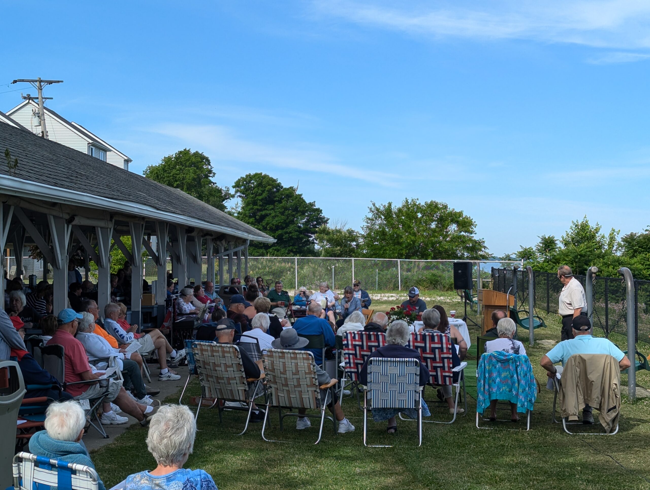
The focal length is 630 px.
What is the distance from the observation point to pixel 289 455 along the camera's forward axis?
545 cm

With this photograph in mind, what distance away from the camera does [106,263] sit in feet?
31.6

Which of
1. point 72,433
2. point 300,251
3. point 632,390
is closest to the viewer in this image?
point 72,433

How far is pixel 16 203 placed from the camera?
7.03 metres

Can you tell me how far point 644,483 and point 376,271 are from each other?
76.7ft

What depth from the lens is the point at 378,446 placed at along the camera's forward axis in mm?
5718

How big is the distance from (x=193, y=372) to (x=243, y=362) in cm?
76

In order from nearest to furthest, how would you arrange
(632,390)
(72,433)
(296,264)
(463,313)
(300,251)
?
(72,433) → (632,390) → (463,313) → (296,264) → (300,251)

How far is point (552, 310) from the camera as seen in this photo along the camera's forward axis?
20.0 meters

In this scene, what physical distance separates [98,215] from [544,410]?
6.71 metres

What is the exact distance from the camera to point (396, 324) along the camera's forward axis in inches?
244

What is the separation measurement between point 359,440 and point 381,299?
20.8 m

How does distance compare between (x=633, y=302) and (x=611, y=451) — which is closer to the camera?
(x=611, y=451)

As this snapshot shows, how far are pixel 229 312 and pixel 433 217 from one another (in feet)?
92.9

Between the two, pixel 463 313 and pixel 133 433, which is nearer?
pixel 133 433

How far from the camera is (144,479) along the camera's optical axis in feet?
8.71

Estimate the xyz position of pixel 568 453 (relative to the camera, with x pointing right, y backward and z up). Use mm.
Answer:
(2121, -5516, -1809)

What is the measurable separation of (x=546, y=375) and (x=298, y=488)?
20.1ft

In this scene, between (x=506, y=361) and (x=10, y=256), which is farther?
(x=10, y=256)

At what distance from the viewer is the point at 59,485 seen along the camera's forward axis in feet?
9.10

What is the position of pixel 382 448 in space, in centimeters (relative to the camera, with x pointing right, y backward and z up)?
(51, -566, -182)

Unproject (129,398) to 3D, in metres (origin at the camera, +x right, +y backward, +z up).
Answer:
(-1.87, -6.06, -1.47)

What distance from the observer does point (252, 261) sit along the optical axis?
29874mm
